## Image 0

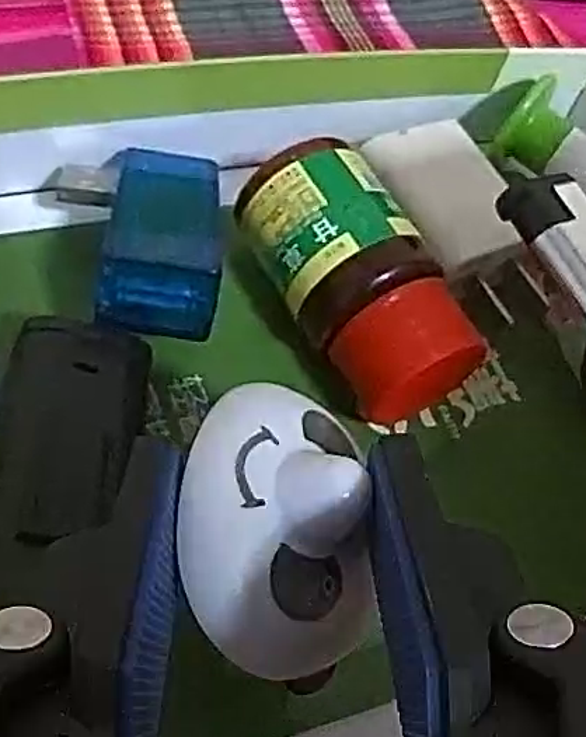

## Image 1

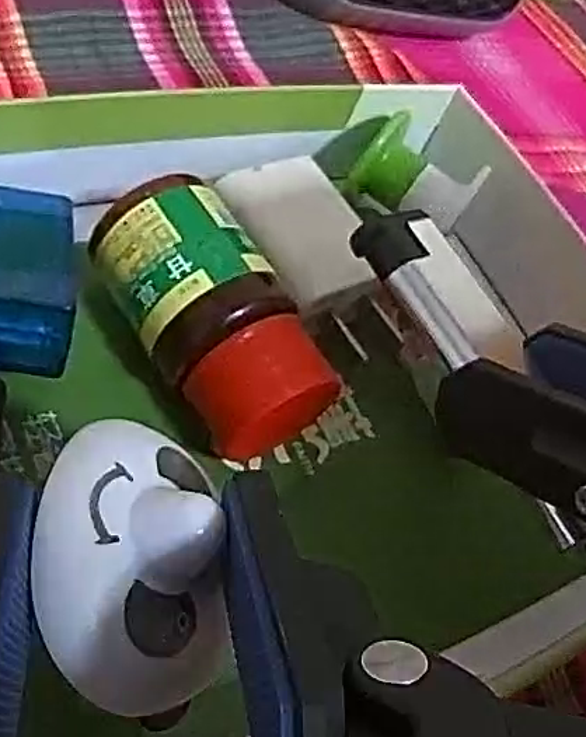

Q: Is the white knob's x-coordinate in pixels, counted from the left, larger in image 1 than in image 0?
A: no
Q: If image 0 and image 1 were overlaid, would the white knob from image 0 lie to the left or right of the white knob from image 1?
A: right
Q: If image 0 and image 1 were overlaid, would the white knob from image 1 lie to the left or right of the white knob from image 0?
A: left
